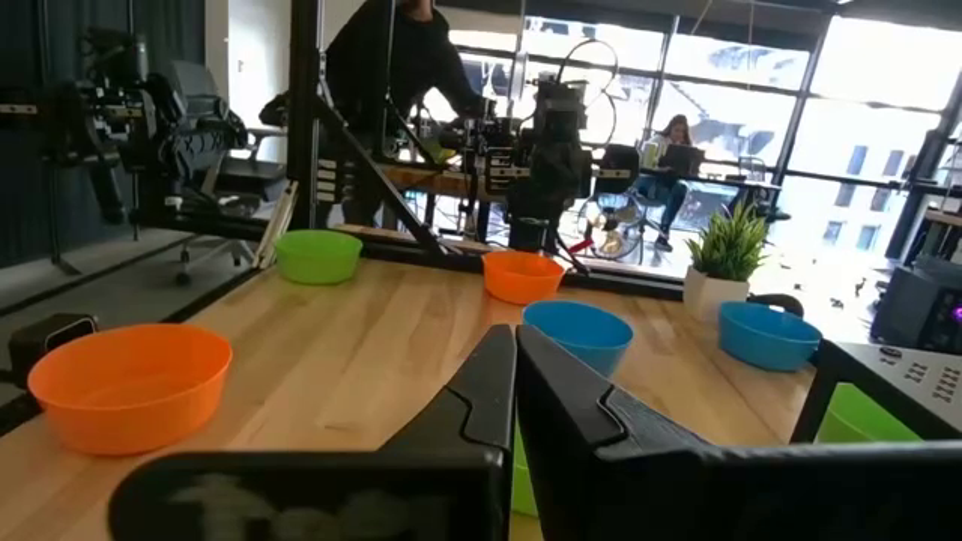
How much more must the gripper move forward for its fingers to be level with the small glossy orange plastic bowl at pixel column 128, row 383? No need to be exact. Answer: 9 inches
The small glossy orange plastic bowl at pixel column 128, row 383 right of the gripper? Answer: no
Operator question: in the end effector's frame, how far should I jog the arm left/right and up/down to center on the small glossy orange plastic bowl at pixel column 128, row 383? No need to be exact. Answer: left: 11 inches and down: 6 inches
